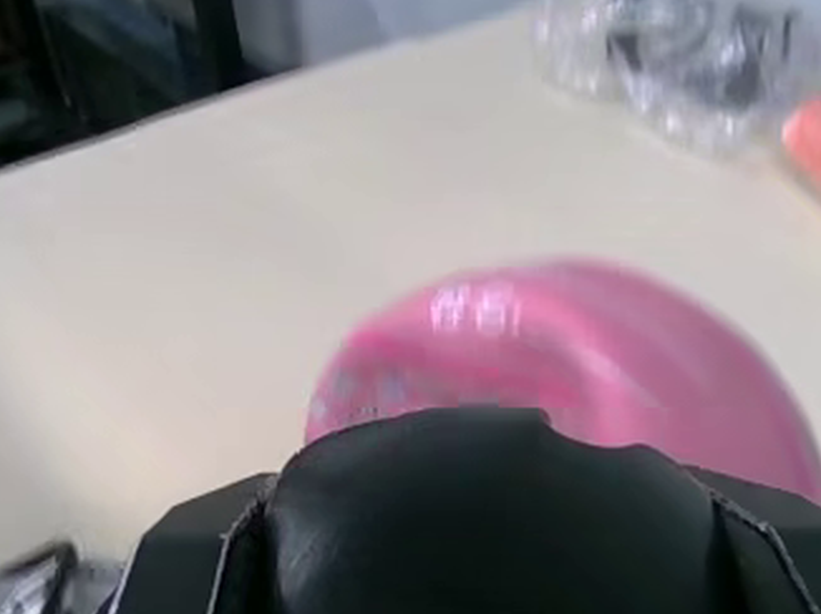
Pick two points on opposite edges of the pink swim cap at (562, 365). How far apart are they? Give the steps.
True size: about 14.1 cm
Endpoints: (349, 338), (789, 394)
Size in pixels = sqrt((789 - 349)^2 + (394 - 338)^2) = 444 px
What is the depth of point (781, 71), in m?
0.664
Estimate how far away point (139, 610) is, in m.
0.068
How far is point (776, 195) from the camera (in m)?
0.630
